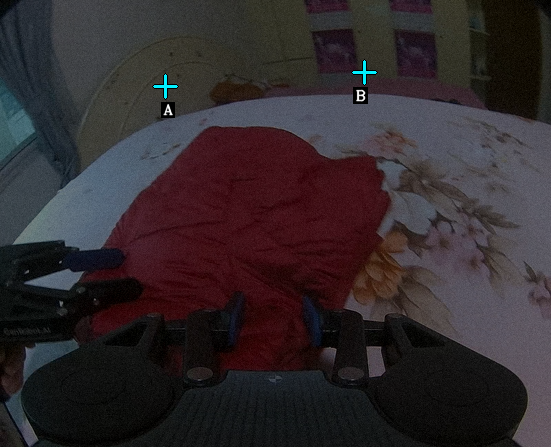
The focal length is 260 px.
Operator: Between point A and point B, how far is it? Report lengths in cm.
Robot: 172.3 cm
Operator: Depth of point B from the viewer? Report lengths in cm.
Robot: 189.6 cm
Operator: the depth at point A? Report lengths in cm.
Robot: 121.9 cm
